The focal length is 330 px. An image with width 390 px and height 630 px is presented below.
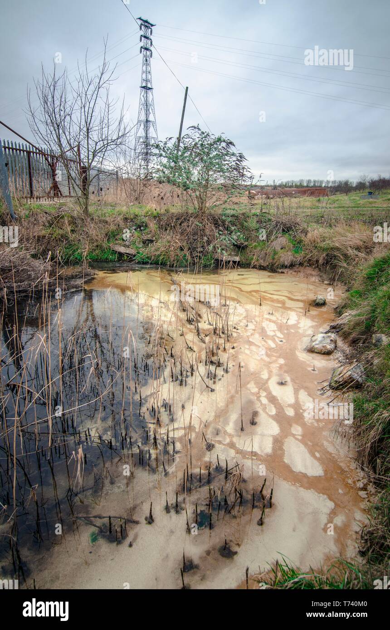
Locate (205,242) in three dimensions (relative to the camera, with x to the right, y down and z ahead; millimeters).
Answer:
(302, -2064, 9242)

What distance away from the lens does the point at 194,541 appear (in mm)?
2057

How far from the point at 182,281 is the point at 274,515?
5.29 m

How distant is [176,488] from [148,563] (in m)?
0.55

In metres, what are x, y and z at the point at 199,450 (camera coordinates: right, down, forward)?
(0.04, 1.17, 2.82)

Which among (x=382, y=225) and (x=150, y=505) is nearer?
(x=150, y=505)

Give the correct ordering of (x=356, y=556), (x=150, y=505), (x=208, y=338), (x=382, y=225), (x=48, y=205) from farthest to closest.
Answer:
1. (x=48, y=205)
2. (x=382, y=225)
3. (x=208, y=338)
4. (x=150, y=505)
5. (x=356, y=556)

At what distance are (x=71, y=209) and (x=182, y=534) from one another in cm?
945

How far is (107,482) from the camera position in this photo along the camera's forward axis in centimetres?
248

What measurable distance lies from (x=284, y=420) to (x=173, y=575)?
1.73 m

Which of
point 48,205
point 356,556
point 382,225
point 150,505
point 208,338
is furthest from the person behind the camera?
point 48,205

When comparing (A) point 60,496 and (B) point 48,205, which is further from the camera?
(B) point 48,205

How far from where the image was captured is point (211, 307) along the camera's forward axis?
599cm

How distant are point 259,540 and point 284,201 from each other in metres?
12.9

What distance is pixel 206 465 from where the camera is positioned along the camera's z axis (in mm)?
2654

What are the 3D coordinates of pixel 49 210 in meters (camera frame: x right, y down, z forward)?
(-4.23, -3.06, 9.48)

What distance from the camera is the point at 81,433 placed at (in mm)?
2949

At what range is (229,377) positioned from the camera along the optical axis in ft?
12.8

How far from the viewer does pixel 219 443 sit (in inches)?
114

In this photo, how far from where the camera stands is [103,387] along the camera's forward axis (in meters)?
3.60

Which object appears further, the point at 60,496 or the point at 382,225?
the point at 382,225

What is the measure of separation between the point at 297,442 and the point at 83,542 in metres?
1.86

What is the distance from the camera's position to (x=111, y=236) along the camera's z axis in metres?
9.79
